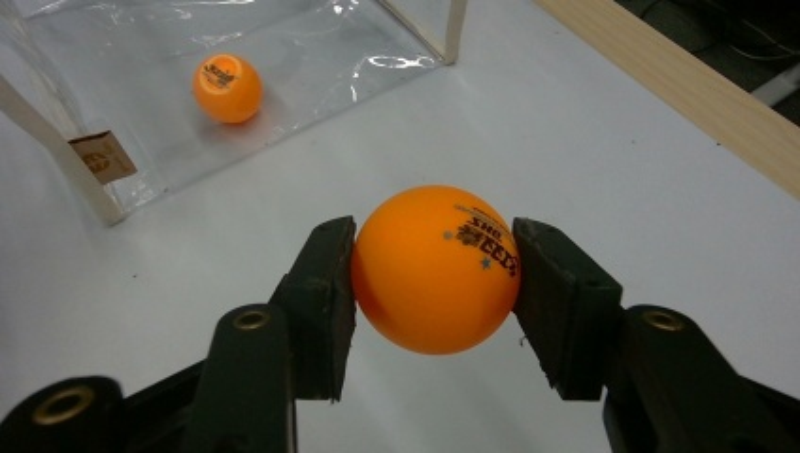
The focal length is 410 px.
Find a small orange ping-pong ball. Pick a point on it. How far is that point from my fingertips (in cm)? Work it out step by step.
Where the fingertips would meet: at (431, 250), depth: about 11.2 cm
Small orange ping-pong ball: at (225, 80), depth: about 23.5 cm
Ahead = object depth - fingertip depth = 23.5 - 11.2 = 12.3 cm
Right of the fingertips: about -10.9 cm
Down from the fingertips: about -9.1 cm
Distance = sqrt(ahead^2 + right^2 + down^2) = sqrt(12.3^2 + (-10.9)^2 + (-9.1)^2) = 18.8 cm
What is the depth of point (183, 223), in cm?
22.9
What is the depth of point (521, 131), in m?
0.274
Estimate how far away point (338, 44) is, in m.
0.305
